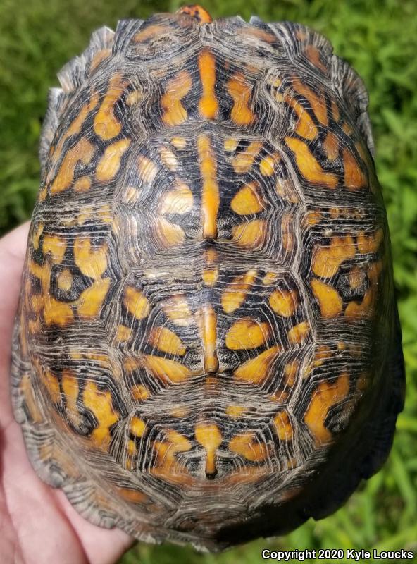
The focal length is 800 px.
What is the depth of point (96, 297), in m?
0.20
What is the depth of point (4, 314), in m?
0.26
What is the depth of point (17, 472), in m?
0.26
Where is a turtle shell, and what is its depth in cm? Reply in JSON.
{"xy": [206, 285], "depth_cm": 19.0}
